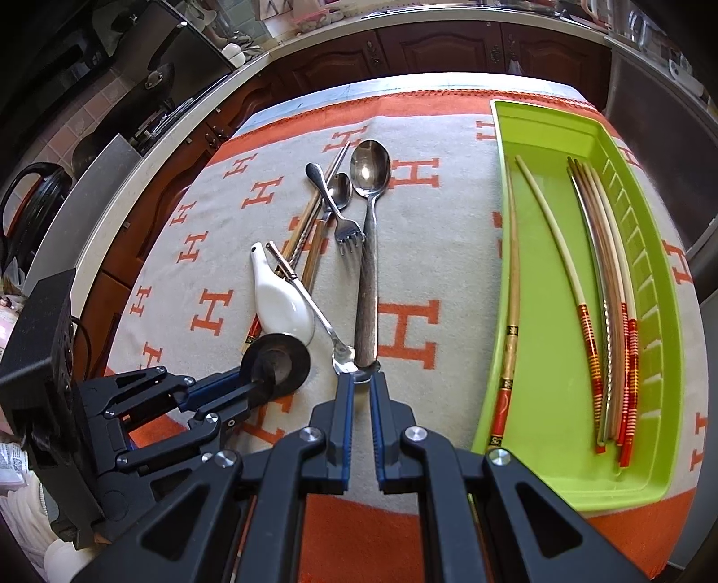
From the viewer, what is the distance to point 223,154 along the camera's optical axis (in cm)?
39.4

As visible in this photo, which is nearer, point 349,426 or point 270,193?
point 349,426

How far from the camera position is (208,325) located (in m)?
0.22

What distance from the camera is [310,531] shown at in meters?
0.12

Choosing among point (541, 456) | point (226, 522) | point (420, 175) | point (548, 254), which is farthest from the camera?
point (420, 175)

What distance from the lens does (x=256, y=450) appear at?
158 mm

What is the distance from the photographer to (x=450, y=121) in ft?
0.80

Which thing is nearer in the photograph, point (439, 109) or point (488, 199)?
point (488, 199)

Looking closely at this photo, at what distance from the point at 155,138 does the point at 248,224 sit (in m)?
0.48

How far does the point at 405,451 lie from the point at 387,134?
0.987ft

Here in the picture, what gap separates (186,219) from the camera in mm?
326

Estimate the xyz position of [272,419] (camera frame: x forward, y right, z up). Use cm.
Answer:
(16.4, -5.8, -7.3)

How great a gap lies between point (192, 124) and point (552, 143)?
24.96 inches

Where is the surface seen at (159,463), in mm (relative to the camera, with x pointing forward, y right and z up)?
(92, -99, -77)

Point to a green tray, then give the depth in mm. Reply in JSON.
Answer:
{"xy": [556, 135], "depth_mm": 172}

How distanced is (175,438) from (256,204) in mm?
248

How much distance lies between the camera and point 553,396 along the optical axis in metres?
0.12

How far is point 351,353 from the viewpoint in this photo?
167mm
